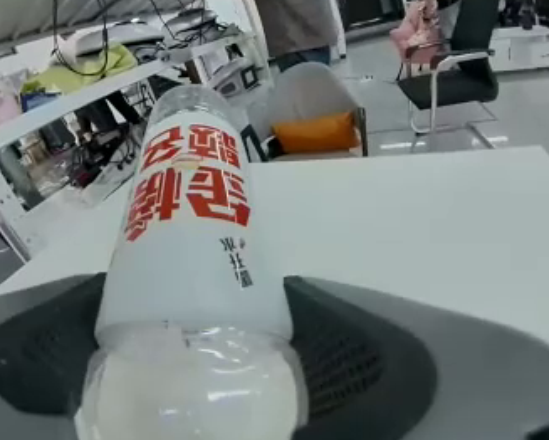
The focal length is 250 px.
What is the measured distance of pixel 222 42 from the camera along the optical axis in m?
1.176

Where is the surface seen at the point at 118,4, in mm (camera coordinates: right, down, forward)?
(-758, -1110, 824)

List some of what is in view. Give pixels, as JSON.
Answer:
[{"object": "bottle", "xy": [192, 222]}]

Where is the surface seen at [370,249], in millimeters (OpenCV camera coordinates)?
(101, 32, 280)

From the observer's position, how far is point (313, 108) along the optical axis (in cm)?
107.6

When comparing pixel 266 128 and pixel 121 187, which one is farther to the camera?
pixel 266 128

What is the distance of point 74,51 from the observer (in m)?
0.680

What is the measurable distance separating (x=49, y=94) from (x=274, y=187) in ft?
2.225

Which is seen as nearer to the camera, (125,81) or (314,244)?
(314,244)

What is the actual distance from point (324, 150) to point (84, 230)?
0.969 m

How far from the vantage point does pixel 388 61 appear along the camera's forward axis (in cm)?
347.9

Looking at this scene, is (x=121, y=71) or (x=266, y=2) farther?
(x=266, y=2)

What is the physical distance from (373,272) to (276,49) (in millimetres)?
1226

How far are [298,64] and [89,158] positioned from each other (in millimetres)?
1036

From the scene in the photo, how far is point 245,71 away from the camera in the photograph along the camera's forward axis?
5.343 feet

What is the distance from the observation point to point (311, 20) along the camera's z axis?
96.5 centimetres

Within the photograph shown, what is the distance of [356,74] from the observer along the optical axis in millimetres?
3426

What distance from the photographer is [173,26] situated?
1.179m
